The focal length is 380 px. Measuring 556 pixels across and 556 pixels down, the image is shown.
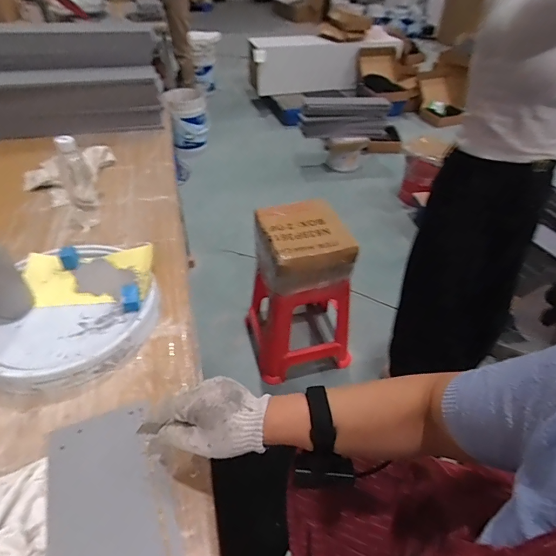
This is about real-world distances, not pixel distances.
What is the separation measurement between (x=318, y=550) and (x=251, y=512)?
0.269 m

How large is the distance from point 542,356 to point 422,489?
0.272m

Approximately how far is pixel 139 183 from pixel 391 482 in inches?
34.51

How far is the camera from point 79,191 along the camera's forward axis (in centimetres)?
79.5

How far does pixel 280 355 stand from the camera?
1390mm

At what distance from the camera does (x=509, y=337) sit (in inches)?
59.72

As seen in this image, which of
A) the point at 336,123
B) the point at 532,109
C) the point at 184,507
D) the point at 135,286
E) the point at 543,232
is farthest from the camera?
the point at 336,123

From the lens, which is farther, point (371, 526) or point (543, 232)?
point (543, 232)

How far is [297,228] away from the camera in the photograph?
1.208m

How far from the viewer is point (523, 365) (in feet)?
0.980

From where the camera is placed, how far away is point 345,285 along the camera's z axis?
1.255 metres

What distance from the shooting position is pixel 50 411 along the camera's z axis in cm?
52.4

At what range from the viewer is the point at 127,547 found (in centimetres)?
47.2

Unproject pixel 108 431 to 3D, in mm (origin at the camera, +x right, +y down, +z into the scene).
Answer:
(-228, 207, 512)

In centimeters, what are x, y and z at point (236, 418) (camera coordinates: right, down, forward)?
(-4.5, 15.3, 41.5)

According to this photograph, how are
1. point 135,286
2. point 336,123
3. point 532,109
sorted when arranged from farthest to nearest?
1. point 336,123
2. point 532,109
3. point 135,286

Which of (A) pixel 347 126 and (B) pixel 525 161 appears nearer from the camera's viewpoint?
(B) pixel 525 161

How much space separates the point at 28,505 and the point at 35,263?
1.422ft

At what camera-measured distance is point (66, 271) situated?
0.702m

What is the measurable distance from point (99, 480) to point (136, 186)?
71.8 centimetres

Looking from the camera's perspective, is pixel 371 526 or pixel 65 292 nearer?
pixel 371 526

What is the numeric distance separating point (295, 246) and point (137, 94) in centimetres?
75.4

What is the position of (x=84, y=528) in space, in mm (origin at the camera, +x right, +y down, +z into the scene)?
(-234, 302, 459)
